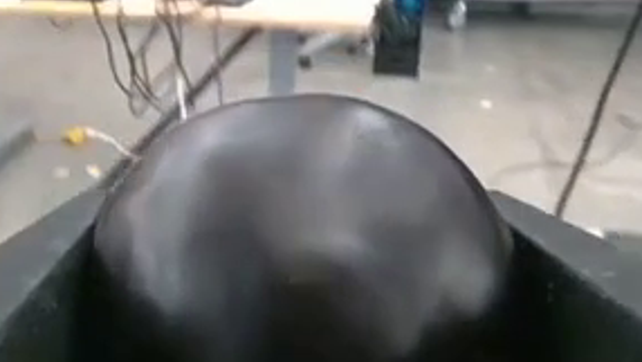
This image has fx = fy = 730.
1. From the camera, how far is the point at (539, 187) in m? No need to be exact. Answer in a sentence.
I'd estimate 2.7 meters.
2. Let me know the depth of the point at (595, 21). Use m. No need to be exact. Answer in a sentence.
The camera is 4.5 meters from the point at (595, 21).
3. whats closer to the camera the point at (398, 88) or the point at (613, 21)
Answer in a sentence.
Pretty sure it's the point at (398, 88).
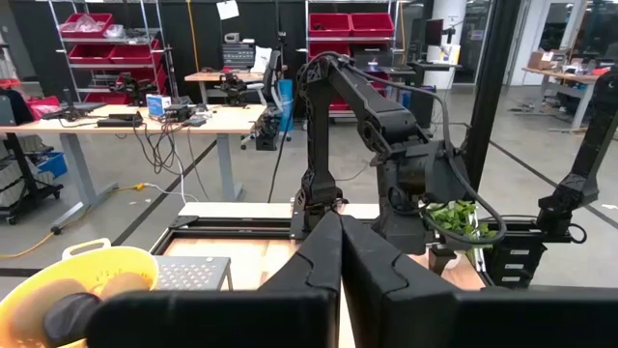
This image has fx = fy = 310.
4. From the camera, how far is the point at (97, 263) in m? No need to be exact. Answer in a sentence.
I'd estimate 0.4 meters.
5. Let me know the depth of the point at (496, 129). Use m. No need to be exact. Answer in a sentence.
The camera is 4.6 meters from the point at (496, 129).
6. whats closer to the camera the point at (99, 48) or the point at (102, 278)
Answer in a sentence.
Pretty sure it's the point at (102, 278).
